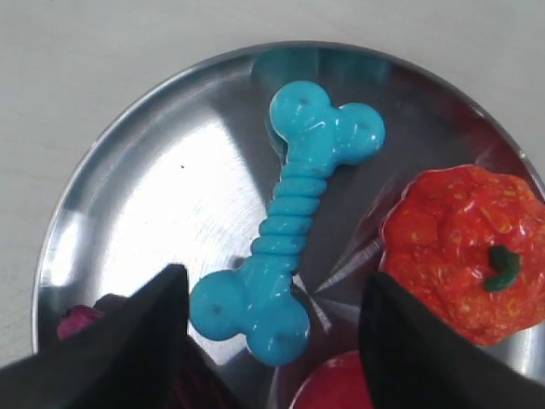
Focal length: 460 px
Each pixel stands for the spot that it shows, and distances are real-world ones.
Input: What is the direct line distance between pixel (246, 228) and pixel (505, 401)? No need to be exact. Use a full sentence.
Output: The real-world distance between pixel (246, 228) and pixel (505, 401) is approximately 17 cm.
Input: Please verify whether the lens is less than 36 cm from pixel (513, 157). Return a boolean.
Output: true
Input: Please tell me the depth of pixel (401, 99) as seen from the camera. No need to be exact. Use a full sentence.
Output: Pixel (401, 99) lies at roughly 24 cm from the camera.
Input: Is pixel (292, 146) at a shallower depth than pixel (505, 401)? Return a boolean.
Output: false
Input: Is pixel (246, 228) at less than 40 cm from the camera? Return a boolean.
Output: true
